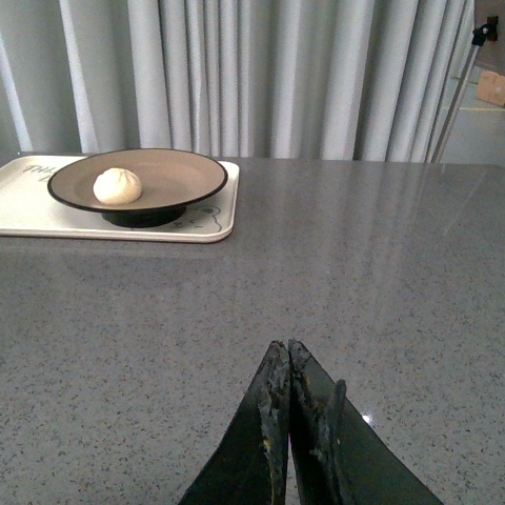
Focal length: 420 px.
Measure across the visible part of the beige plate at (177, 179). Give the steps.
Real size ≈ 22.4 cm
Edge pixels: (48, 181), (226, 181)
Size in the image = 226 - 48 = 178 px
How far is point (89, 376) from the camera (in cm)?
31.5
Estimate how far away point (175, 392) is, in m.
0.303
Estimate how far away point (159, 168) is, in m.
0.620
